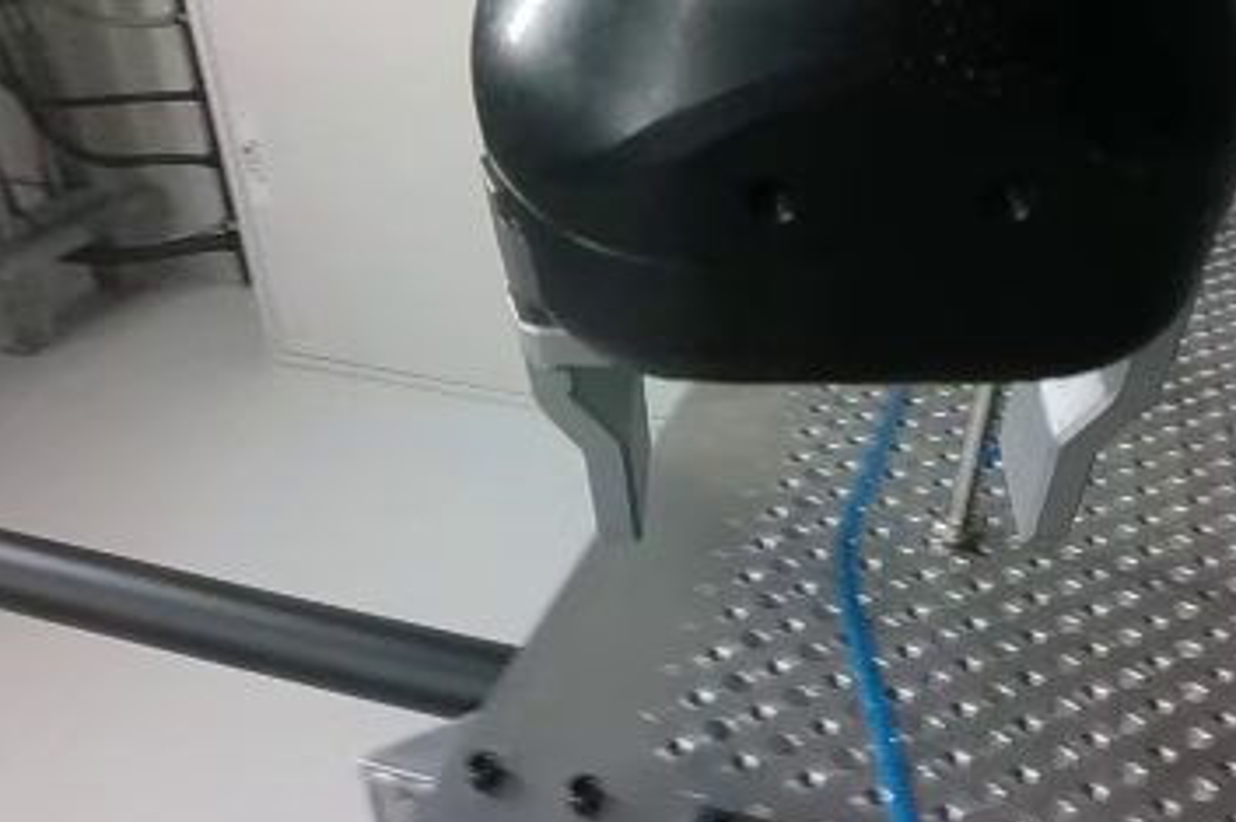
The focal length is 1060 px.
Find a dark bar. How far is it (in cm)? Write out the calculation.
Location: (355, 655)
Edges: (236, 665), (253, 590)
Apparent size = sqrt((253 - 236)^2 + (665 - 590)^2) = 77 px
True size: about 2.8 cm
Distance = focal length * true size / apparent size = 1060 * 2.8 / 77 = 38.5 cm
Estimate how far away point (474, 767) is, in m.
0.30
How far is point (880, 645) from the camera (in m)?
0.36
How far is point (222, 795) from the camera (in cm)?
112.1
